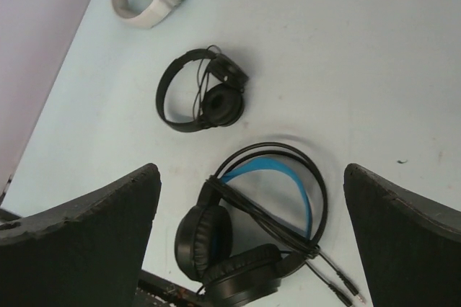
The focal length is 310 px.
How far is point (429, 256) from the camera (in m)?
0.077
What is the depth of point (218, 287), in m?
0.357
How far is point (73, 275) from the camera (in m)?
0.080
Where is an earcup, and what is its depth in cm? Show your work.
Location: (263, 256)
Edges: (202, 276), (279, 250)
Size in pixels = sqrt((279 - 202)**2 + (276 - 250)**2) = 81 px
Actual size ~ 9.7 cm
Depth = focal length * actual size / size in pixels = 310 * 9.7 / 81 = 37.1 cm
